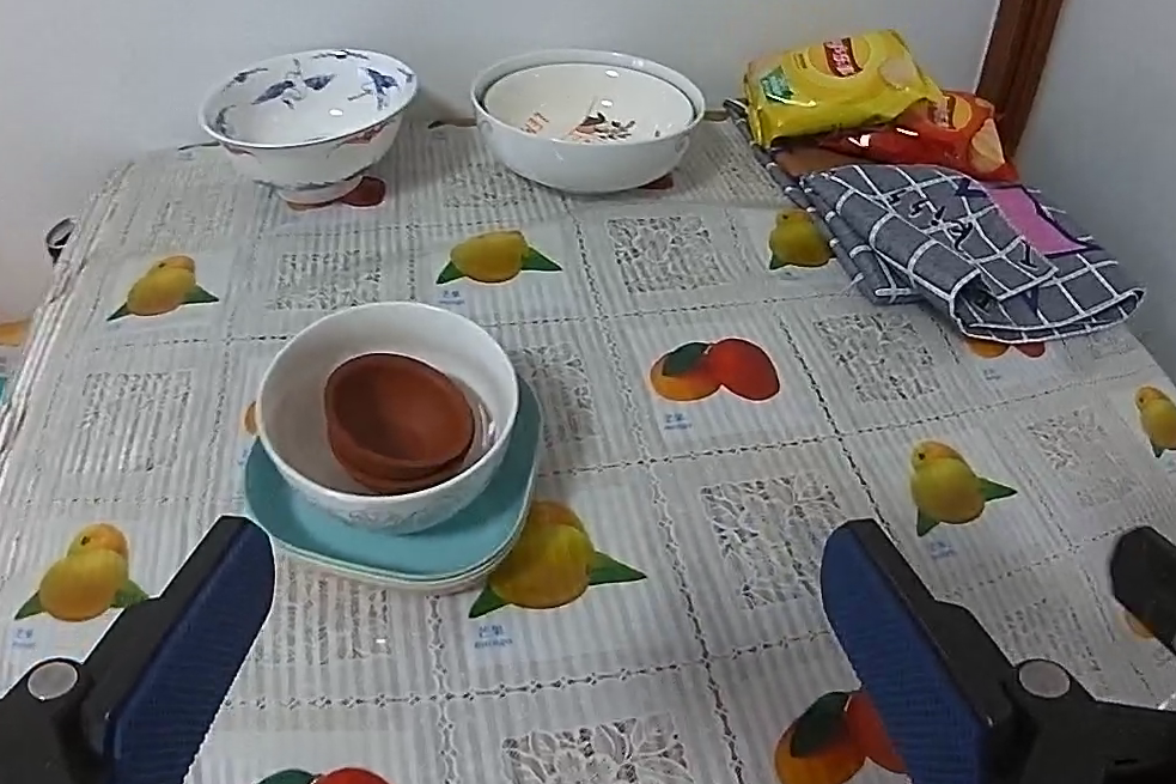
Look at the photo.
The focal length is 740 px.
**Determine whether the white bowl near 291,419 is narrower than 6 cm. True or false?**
False

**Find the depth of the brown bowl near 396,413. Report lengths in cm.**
34.4

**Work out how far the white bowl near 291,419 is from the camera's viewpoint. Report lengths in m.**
0.329

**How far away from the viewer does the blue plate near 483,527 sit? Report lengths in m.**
0.328

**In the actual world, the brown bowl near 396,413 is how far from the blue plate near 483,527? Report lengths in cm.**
6.8

